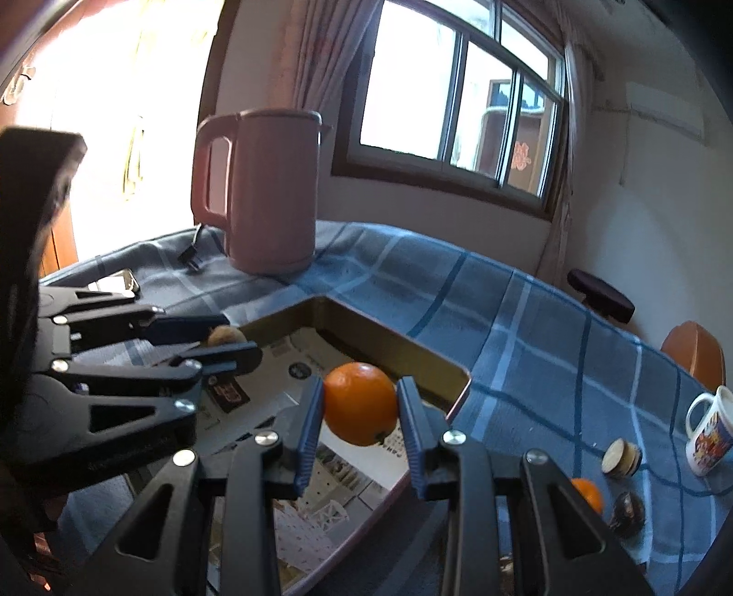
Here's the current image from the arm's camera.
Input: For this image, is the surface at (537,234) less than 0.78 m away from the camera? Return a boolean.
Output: false
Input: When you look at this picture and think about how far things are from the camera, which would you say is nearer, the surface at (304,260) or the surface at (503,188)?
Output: the surface at (304,260)
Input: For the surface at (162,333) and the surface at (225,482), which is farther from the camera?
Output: the surface at (162,333)
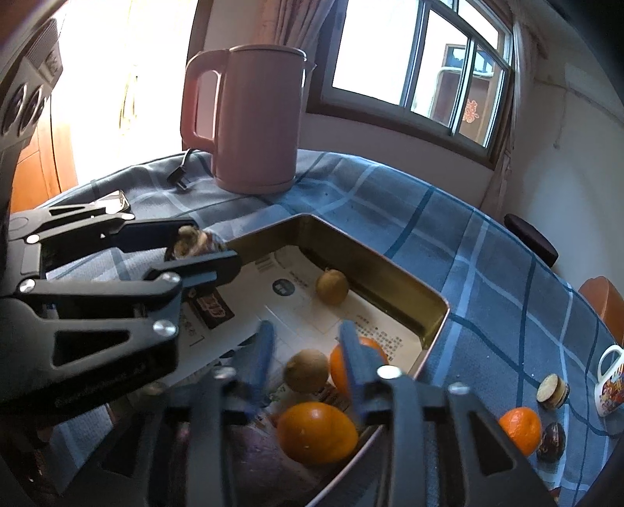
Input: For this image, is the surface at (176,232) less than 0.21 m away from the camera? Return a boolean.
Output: true
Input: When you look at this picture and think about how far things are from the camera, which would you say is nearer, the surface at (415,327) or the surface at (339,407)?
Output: the surface at (339,407)
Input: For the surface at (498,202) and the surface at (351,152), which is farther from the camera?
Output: the surface at (498,202)
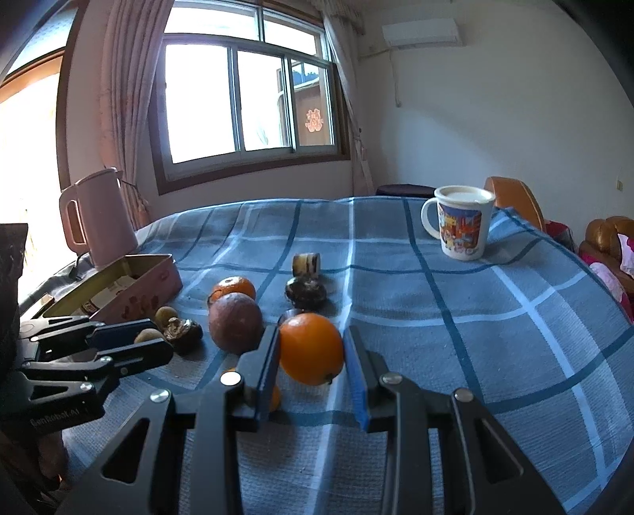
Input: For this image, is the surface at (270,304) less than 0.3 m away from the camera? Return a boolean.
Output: true
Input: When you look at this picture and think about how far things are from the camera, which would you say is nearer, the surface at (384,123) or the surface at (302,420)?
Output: the surface at (302,420)
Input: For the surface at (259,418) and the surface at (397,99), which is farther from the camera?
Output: the surface at (397,99)
